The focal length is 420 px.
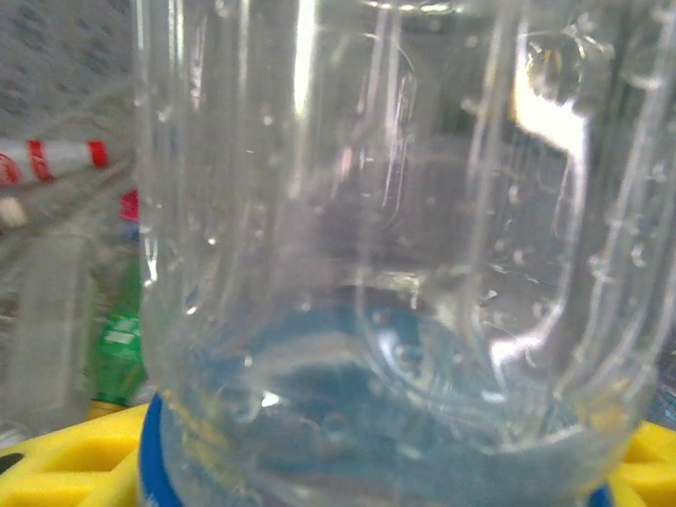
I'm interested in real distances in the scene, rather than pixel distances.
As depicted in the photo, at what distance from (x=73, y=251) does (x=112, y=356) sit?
11.9 cm

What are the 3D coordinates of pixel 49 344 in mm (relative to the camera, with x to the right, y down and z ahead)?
(-263, 81, 367)

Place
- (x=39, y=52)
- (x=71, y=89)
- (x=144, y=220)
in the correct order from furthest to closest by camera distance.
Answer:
(x=71, y=89) → (x=39, y=52) → (x=144, y=220)

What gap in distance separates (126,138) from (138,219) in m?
0.173

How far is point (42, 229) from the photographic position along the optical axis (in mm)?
467

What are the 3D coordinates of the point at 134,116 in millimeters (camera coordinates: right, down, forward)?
(-284, -187, 560)

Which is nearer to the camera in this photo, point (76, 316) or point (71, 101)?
point (76, 316)

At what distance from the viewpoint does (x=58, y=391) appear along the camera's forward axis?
35.2 cm

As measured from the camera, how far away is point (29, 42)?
0.475 meters

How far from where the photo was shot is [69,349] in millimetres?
369

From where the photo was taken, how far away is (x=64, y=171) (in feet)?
1.602

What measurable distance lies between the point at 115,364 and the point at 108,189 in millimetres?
238

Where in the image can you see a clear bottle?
(391,211)

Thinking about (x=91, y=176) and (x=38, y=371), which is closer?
(x=38, y=371)

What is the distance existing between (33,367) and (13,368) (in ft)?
0.053

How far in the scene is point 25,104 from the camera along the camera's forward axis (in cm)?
51.6

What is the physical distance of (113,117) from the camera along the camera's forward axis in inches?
21.80

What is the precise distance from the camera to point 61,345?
368mm
